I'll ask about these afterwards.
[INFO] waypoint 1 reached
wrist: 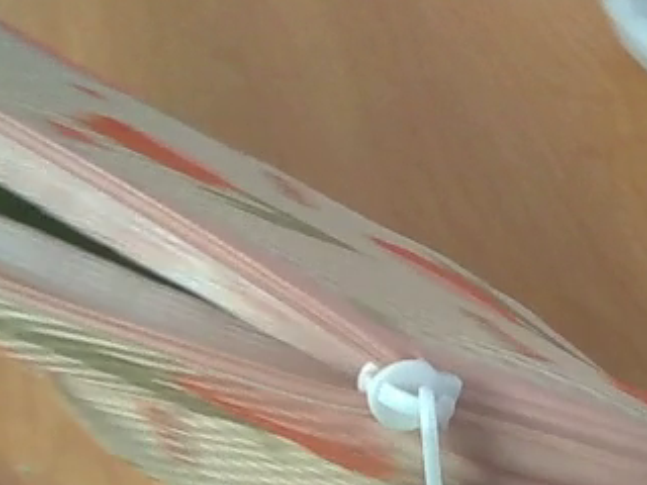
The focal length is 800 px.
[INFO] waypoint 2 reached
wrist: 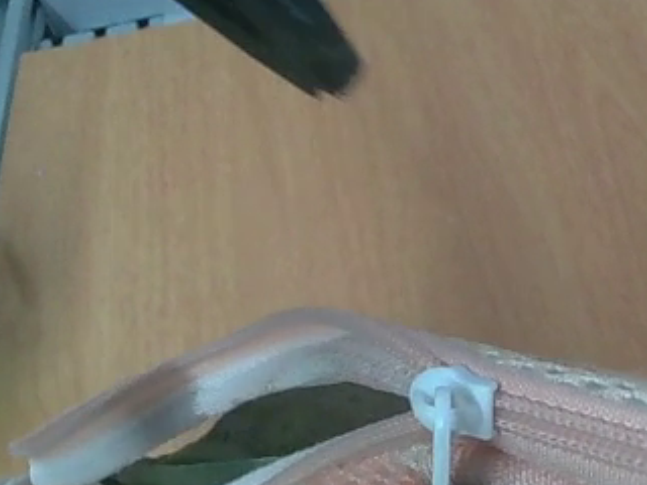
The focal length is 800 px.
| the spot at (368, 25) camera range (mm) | 484 |
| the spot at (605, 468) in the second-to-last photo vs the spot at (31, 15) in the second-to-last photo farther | spot at (31, 15) in the second-to-last photo |
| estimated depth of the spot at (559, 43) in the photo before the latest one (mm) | 352 |
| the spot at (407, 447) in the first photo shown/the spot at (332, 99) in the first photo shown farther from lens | spot at (332, 99) in the first photo shown |
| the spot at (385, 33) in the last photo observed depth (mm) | 477 |
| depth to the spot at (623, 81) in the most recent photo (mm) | 408 |
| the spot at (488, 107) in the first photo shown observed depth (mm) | 342 |
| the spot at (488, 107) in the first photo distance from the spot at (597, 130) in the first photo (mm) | 48 |
